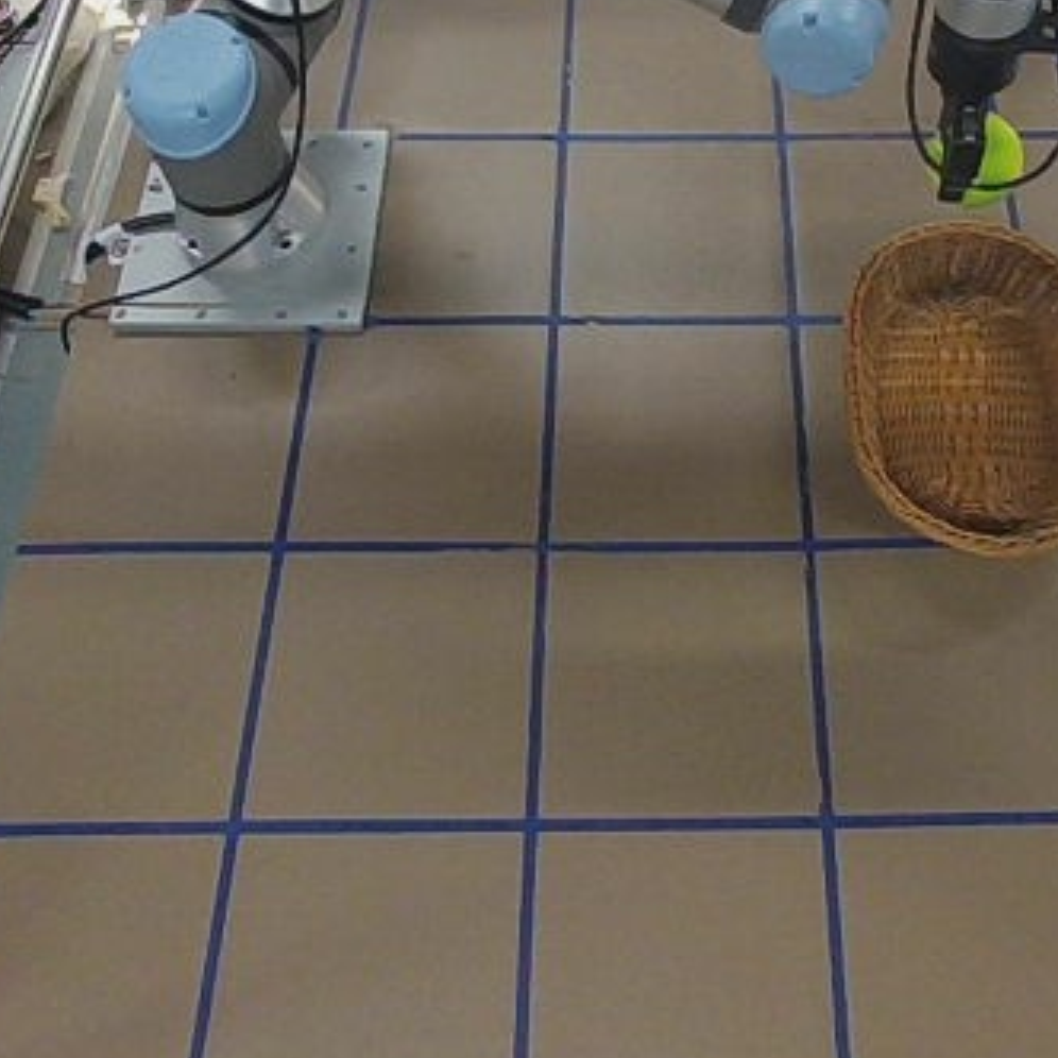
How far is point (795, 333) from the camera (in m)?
1.177
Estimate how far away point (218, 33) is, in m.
1.043
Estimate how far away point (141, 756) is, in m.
0.977
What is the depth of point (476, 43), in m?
1.376
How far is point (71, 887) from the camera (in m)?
0.927
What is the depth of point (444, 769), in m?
0.969
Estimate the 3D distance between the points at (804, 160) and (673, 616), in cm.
53.1
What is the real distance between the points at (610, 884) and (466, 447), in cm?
40.9
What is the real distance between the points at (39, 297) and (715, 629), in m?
1.683
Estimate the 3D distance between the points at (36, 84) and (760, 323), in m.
1.742
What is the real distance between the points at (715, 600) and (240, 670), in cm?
41.3
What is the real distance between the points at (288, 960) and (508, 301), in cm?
61.4
